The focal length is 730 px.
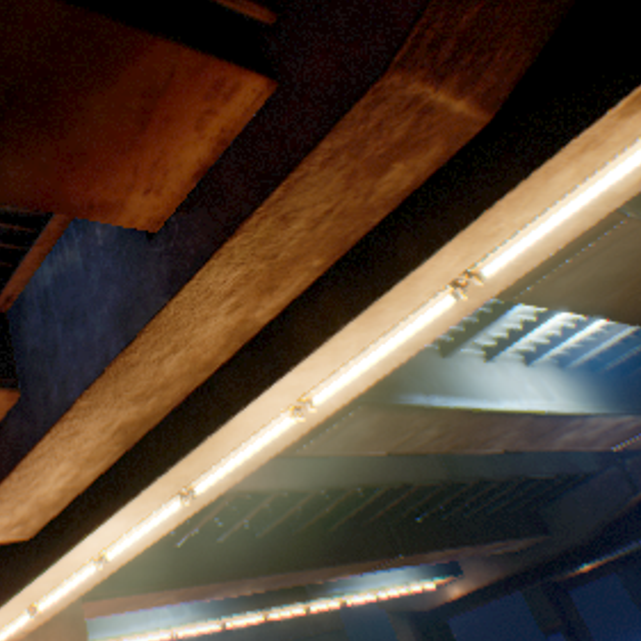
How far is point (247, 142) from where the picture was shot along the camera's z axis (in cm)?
640

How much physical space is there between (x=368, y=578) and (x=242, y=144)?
32.9m

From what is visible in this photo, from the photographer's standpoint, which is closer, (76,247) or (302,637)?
(76,247)

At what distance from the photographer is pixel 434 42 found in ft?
18.2

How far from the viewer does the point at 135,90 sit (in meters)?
5.67

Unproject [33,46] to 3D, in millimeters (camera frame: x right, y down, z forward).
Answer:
(-2105, -2022, 4911)

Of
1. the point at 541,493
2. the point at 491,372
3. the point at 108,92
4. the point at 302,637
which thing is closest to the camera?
the point at 108,92

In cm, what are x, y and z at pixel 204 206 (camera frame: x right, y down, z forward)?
(-112, -109, 675)

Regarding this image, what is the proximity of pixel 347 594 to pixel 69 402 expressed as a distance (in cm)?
2941

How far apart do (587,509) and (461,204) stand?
3392cm

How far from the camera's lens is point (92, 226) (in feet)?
26.8

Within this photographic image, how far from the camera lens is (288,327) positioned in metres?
7.94

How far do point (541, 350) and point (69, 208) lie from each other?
1517 centimetres

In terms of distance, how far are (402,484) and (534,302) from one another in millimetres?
16731

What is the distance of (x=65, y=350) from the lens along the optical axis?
8.33 m

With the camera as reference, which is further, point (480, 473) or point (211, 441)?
point (480, 473)

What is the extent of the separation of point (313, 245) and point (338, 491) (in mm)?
19657

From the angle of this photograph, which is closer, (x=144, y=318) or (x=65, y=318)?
(x=144, y=318)

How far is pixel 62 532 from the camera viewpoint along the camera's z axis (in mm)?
10760

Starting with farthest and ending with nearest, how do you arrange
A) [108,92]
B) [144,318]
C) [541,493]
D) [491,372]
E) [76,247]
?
[541,493] > [491,372] > [76,247] > [144,318] > [108,92]

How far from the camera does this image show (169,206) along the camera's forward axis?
711 cm

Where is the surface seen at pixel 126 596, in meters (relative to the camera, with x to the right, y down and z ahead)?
(-5.72, 7.90, 21.18)

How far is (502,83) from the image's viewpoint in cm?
630
